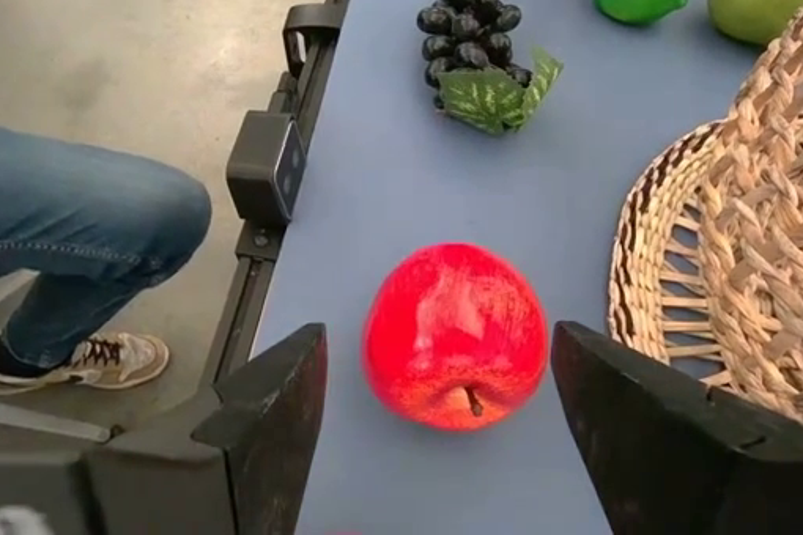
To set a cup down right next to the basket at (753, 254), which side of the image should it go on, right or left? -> right
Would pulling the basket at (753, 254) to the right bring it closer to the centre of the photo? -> no
